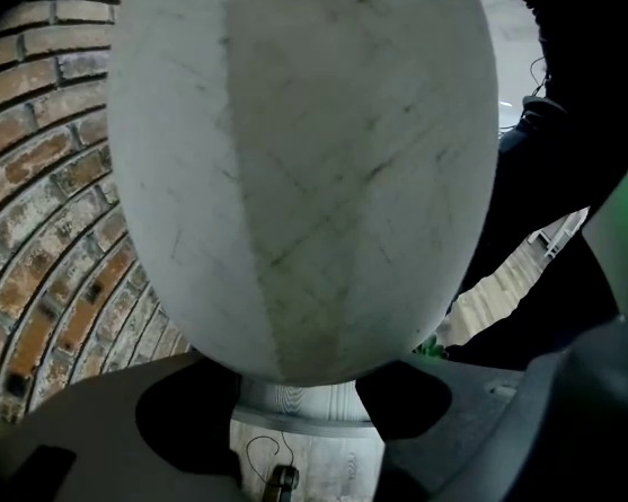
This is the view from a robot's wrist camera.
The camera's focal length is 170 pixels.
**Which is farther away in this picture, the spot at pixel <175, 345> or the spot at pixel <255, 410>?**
The spot at pixel <175, 345>.

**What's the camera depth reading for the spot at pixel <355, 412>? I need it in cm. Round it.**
About 18 cm.

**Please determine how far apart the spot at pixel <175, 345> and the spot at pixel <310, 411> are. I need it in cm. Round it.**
About 42 cm.

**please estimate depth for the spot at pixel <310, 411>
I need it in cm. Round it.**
About 17 cm.

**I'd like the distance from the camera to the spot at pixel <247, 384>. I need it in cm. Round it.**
About 19 cm.

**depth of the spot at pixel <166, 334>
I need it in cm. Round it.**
About 32 cm.

